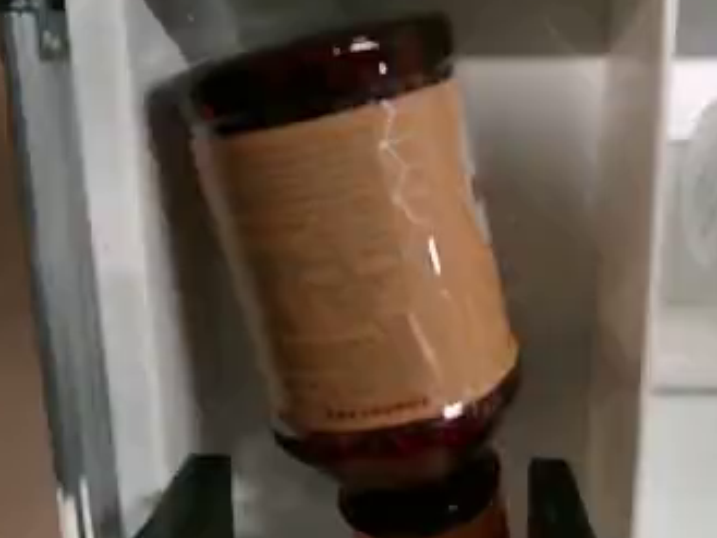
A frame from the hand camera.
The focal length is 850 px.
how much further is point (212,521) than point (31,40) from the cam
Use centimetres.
2.1
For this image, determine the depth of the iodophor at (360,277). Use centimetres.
12.0
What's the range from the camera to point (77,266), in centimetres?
12.9
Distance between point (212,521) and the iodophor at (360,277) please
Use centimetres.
4.9
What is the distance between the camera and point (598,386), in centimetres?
16.2
